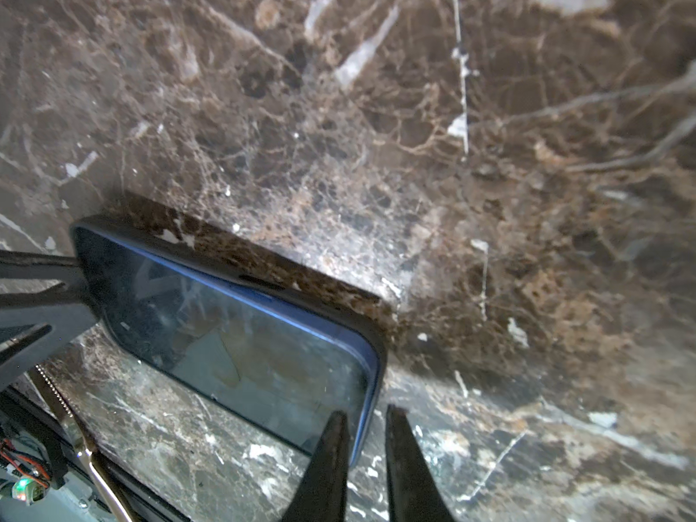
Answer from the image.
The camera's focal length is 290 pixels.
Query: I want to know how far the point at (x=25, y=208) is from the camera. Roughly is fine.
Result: 18 cm
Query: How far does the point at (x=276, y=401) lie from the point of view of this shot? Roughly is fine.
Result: 13 cm
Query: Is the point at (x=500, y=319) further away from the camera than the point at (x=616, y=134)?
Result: Yes
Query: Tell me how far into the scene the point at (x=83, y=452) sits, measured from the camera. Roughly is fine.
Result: 25 cm
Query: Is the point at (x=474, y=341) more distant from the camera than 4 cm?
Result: Yes
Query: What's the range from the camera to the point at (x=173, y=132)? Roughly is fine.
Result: 12 cm
